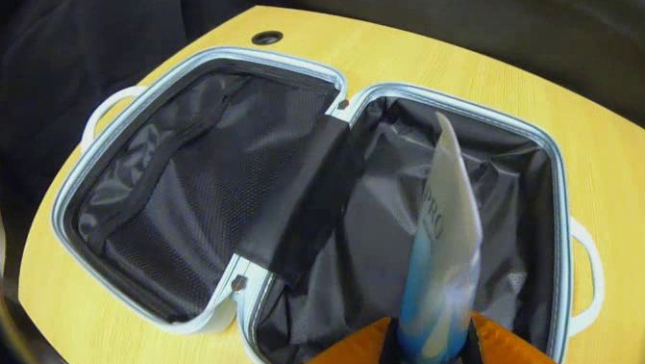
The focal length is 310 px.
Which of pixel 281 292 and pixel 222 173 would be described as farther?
pixel 222 173

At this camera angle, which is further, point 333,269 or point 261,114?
point 261,114

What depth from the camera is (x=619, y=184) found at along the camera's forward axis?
0.986 feet

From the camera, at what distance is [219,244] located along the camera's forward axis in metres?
0.214

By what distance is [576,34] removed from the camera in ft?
1.109

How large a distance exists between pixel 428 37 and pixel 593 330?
0.595 meters

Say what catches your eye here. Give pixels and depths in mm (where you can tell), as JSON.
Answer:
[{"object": "white handle", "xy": [586, 282], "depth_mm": 227}, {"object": "small pale suitcase", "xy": [559, 225], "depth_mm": 196}, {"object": "wooden table", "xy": [112, 340]}]

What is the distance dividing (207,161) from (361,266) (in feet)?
0.567

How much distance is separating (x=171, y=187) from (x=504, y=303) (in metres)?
0.312

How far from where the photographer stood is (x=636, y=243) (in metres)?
0.241

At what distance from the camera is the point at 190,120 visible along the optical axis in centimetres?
31.0

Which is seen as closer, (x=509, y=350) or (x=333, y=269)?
(x=509, y=350)

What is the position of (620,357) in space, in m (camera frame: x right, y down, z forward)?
(0.296, 0.230, 0.159)

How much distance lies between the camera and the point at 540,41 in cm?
39.1

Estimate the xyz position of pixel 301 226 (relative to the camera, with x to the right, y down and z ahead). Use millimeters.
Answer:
(-16, 36, 221)

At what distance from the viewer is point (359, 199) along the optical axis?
0.944ft

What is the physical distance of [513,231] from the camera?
0.829 feet

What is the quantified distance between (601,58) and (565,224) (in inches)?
17.40
